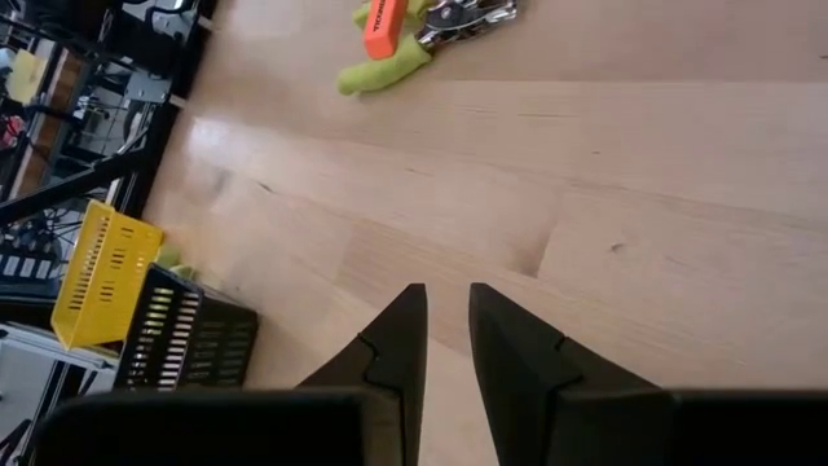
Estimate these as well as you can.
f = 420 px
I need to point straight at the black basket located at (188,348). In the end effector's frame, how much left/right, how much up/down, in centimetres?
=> Shift 15.4 cm left and 11.0 cm down.
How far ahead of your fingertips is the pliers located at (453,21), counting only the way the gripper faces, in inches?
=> That'd be 6.9 in.
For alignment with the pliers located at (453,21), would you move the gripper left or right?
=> Should be right.
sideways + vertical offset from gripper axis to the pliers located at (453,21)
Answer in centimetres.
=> Move 1.3 cm right and 8.4 cm up.
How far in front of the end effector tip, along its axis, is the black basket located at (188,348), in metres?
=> About 0.128 m.
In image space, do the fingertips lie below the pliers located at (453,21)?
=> Yes.
